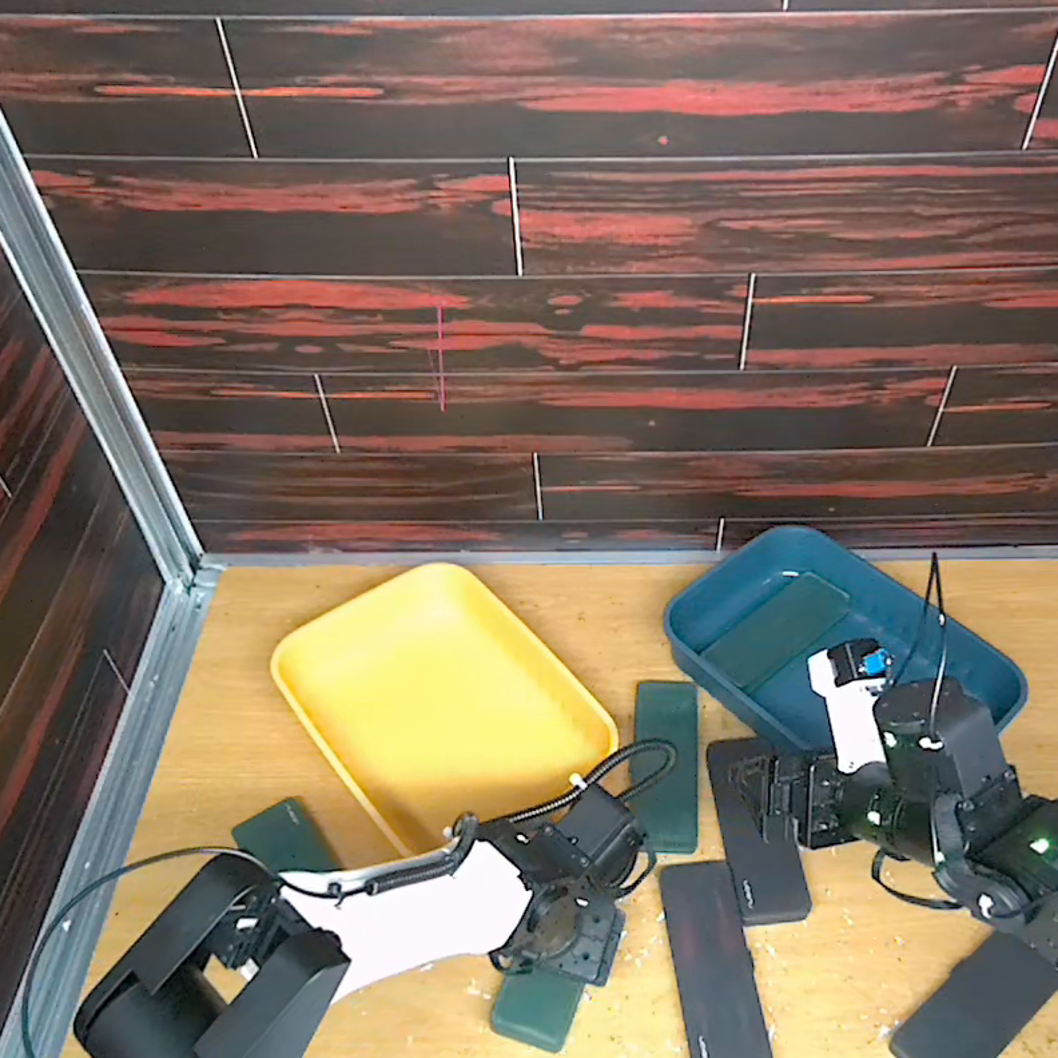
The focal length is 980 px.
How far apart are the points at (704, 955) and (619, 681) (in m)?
0.33
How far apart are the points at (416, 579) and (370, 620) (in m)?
0.07
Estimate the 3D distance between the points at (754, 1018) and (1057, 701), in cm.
51.1
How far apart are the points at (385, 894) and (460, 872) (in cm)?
6.7
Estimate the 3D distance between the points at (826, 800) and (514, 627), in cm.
47.3
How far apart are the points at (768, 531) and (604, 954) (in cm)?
54.6
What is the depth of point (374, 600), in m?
1.10
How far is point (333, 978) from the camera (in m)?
0.46
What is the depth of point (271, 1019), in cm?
45.3
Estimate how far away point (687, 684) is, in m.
1.09
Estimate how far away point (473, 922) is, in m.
0.60
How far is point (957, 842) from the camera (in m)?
0.59
